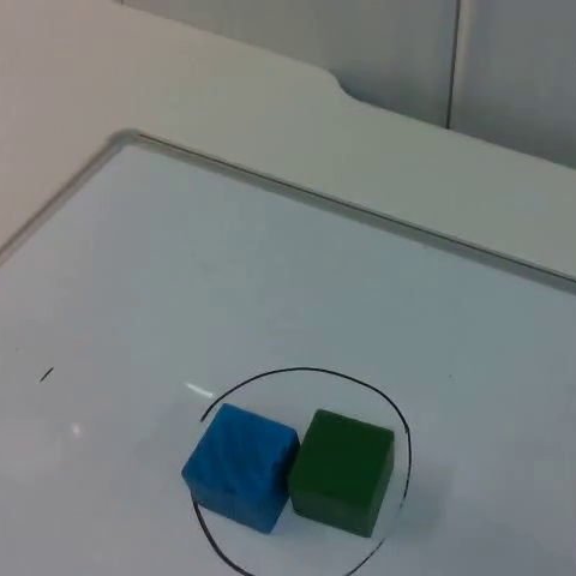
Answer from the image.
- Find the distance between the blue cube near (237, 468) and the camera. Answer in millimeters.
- Maybe 412 millimeters.
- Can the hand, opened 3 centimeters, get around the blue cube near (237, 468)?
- nope
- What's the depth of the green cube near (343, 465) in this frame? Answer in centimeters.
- The green cube near (343, 465) sits about 40.9 centimeters away.
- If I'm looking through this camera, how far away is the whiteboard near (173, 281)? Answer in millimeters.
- The whiteboard near (173, 281) sits about 565 millimeters away.
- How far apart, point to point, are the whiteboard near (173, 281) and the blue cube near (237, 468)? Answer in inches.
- Roughly 8.0 inches in a straight line.
